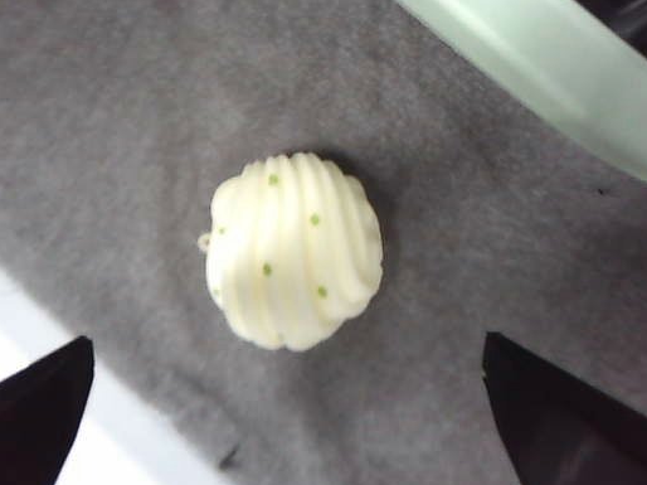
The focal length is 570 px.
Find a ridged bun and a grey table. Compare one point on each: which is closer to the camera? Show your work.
Ridged bun: pixel (293, 250), depth: about 15.7 cm
Grey table: pixel (66, 107), depth: about 19.5 cm
Depths: 15.7 < 19.5
Closer: ridged bun
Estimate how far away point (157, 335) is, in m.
0.193
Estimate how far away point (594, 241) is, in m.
0.171
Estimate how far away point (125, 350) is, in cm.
19.5
